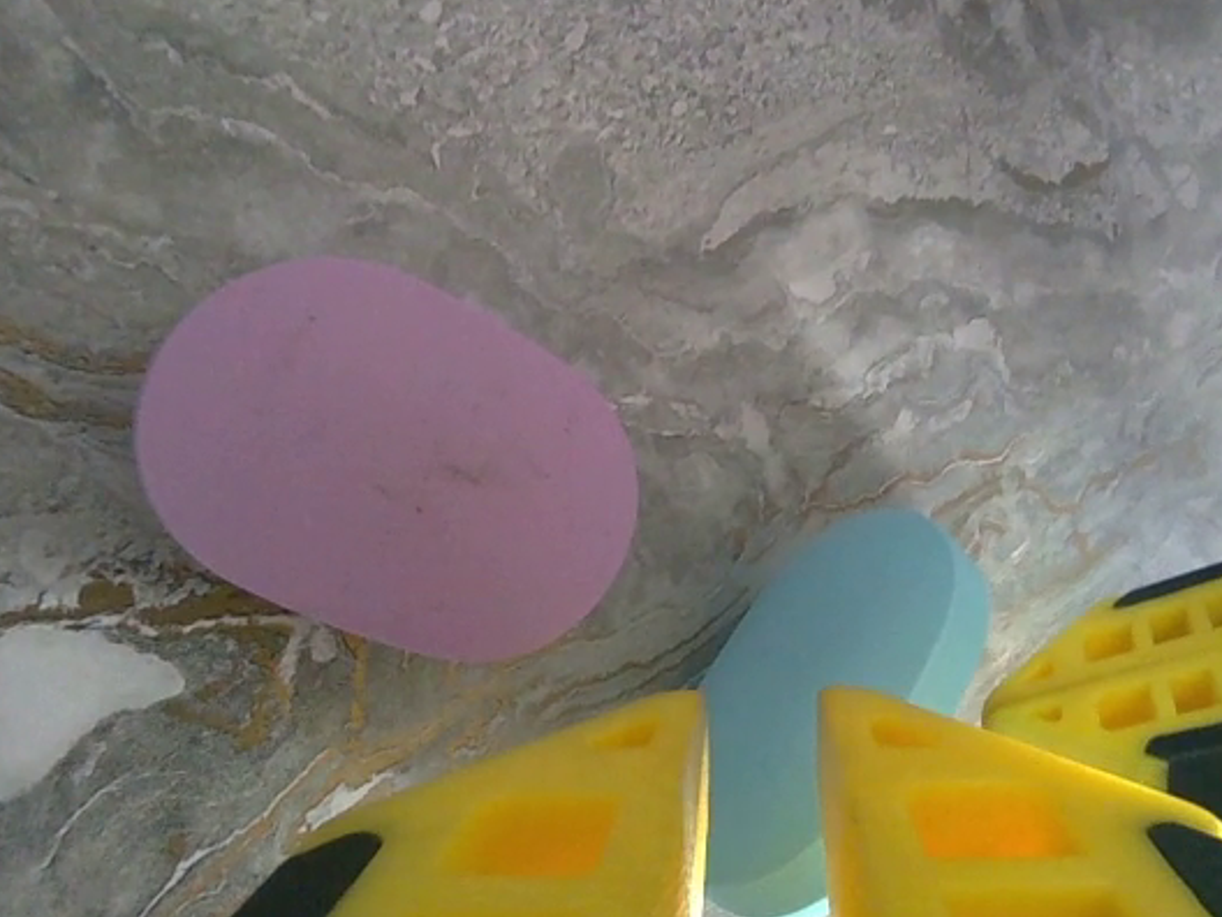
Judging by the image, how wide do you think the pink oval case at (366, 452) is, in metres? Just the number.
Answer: 0.040
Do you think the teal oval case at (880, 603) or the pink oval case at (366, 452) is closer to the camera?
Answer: pink oval case
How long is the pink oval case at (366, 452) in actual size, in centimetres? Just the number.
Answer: 5.9
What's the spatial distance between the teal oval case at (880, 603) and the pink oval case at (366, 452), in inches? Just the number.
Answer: 2.7
